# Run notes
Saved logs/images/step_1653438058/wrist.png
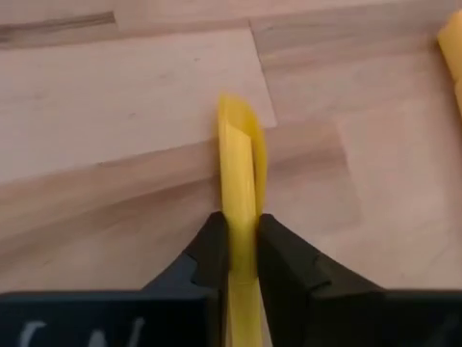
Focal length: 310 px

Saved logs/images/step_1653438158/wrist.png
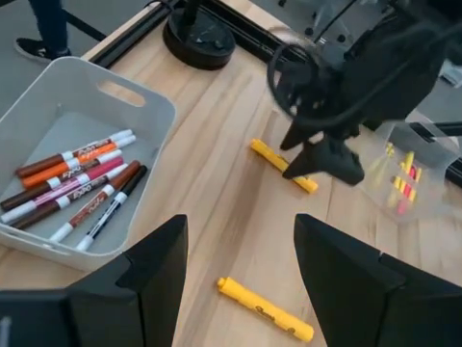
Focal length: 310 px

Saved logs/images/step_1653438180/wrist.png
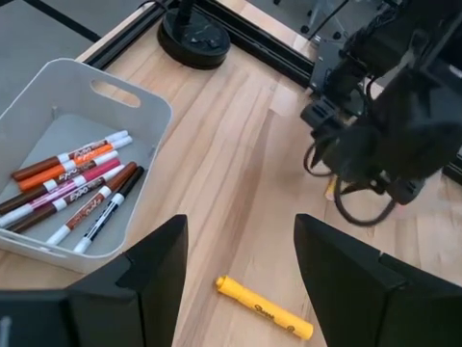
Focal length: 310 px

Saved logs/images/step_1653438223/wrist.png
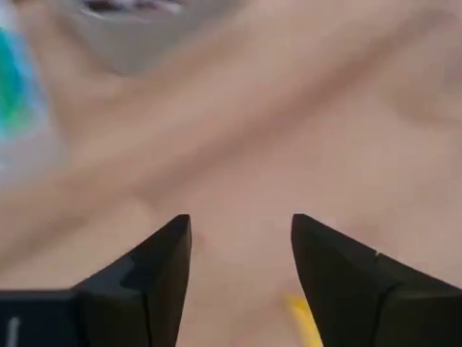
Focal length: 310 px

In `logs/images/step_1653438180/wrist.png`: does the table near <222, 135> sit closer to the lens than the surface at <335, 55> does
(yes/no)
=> Yes
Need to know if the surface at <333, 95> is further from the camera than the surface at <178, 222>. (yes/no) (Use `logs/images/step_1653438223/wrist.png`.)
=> Yes
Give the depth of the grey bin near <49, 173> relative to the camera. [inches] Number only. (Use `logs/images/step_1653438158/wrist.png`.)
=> 12.5
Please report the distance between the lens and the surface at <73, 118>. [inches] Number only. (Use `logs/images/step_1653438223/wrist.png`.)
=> 10.8
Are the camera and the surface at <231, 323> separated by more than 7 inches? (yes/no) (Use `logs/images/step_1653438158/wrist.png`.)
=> Yes
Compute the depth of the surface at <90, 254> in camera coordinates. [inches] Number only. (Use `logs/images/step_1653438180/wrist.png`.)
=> 12.0
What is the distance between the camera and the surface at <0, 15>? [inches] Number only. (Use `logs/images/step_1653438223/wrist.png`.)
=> 11.0
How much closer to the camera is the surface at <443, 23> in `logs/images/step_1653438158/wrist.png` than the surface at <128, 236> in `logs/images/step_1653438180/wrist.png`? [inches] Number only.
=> 2.6
